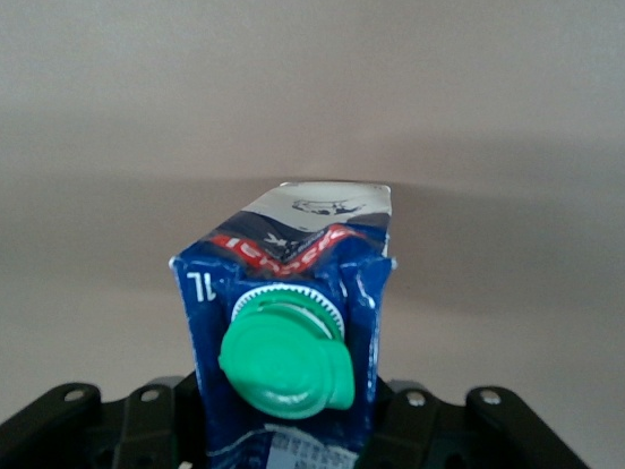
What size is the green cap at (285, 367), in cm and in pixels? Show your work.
True size ≈ 2.9 cm
Opposite edges: (269, 290), (297, 418)
Apparent size = sqrt((297 - 269)^2 + (418 - 290)^2) = 131 px
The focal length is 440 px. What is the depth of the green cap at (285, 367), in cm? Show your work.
Depth = focal length * true size / apparent size = 440 * 2.9 / 131 = 9.7 cm
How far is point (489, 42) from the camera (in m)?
0.290
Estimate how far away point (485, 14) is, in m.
0.285
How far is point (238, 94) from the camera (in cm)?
30.9
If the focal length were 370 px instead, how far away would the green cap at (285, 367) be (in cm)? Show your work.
Depth = focal length * true size / apparent size = 370 * 2.9 / 131 = 8.2 cm
